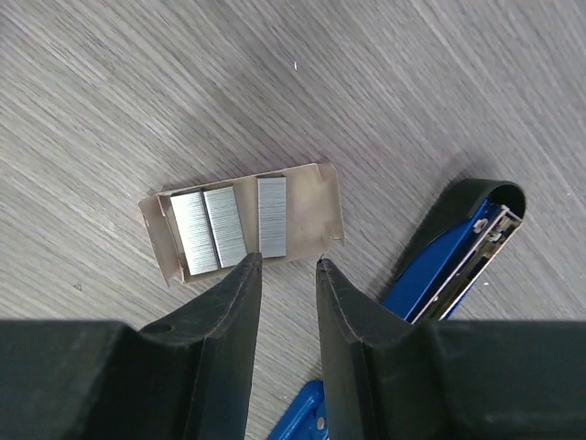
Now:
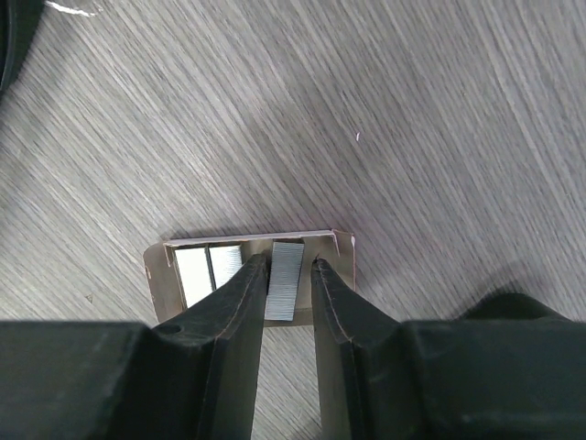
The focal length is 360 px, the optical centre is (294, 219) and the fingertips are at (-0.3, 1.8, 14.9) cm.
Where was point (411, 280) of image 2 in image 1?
[376, 190]
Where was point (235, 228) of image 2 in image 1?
[205, 179]
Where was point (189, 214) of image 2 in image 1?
[158, 175]
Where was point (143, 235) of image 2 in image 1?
[118, 207]
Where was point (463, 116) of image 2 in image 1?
[382, 28]
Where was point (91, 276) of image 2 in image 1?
[74, 263]
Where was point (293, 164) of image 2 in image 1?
[244, 104]
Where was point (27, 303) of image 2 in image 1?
[15, 309]
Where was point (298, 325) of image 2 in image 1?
[290, 262]
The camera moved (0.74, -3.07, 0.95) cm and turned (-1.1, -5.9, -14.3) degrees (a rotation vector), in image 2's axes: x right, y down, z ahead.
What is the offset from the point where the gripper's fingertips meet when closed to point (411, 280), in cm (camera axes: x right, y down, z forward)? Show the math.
Match in image 1: (376, 190)
Lens distortion: small
Without the rotation = (376, 190) rotated by (1.1, 5.9, 14.3) degrees = (422, 209)
Disparity in y = 209 - 280 = -71 px
Pixels from centre = 209 - 219 = -10 px
Depth = (focal length · move down - pixels from centre · move ahead) / disparity = (360 · (-3.07) - (-10) · 0.95) / (-71) = (-1105.2 - (-9.5)) / (-71) = -1095.7 / (-71) = 15.4 cm
Right of the camera = (x - centre x) · depth / focal length = (411 - 294) · 15.4 / 360 = 5.0 cm
Down from the camera = (y - centre y) · depth / focal length = (280 - 219) · 15.4 / 360 = 2.6 cm
From the fingertips = (right, down, depth) - fingertips = (5.0, 2.6, 15.4) - (-0.3, 1.8, 14.9) = (5.3, 0.8, 0.5) cm
Between the fingers? no
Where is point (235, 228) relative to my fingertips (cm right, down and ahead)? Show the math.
Match in image 1: (205, 179)
Lens distortion: small
Without the rotation = (205, 179) rotated by (1.1, 5.9, 14.3) degrees = (256, 157)
Disparity in y = 157 - 228 = -71 px
Pixels from centre = 157 - 219 = -62 px
Depth = (focal length · move down - pixels from centre · move ahead) / disparity = (360 · (-3.07) - (-62) · 0.95) / (-71) = (-1105.2 - (-58.9)) / (-71) = -1046.3 / (-71) = 14.7 cm
Right of the camera = (x - centre x) · depth / focal length = (235 - 294) · 14.7 / 360 = -2.4 cm
Down from the camera = (y - centre y) · depth / focal length = (228 - 219) · 14.7 / 360 = 0.4 cm
From the fingertips = (right, down, depth) - fingertips = (-2.4, 0.4, 14.7) - (-0.3, 1.8, 14.9) = (-2.1, -1.4, -0.2) cm
Between the fingers? maybe
